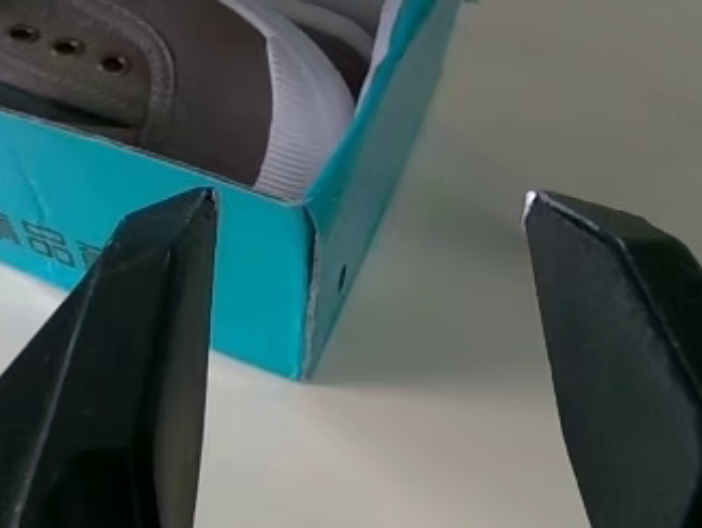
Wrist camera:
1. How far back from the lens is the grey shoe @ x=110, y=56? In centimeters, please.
Approximately 23.9 centimeters.
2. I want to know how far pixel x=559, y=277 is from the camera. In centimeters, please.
Approximately 9.4 centimeters.
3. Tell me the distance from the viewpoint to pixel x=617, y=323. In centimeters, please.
Approximately 7.8 centimeters.
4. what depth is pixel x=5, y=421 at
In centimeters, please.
Approximately 6.5 centimeters.
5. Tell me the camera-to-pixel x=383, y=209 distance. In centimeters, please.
Approximately 29.8 centimeters.
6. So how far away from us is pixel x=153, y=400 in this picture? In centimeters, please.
Approximately 6.4 centimeters.
